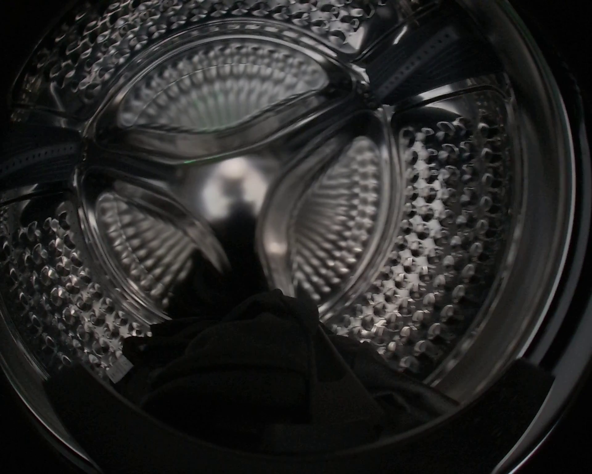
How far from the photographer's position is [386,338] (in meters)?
0.184

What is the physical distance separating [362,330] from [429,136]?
303mm

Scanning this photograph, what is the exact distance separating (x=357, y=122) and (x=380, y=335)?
31.2 cm

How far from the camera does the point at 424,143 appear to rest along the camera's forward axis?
170 millimetres

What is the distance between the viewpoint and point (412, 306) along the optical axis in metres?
0.180

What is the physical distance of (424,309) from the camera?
16.3 centimetres

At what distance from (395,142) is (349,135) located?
0.087 m

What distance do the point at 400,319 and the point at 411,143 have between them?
261 mm

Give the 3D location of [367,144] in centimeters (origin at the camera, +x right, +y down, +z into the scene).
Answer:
(10.9, -14.0, 21.2)

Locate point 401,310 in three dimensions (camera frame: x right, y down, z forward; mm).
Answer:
(150, 106, 191)

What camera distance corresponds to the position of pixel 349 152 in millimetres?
207

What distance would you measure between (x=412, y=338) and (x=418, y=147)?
267 millimetres

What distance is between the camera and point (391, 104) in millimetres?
178

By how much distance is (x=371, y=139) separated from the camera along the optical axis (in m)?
0.213

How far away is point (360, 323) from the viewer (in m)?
0.225

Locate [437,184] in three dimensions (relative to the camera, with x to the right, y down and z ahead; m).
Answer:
(0.192, -0.071, 0.167)

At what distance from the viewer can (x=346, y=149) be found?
20.4 cm
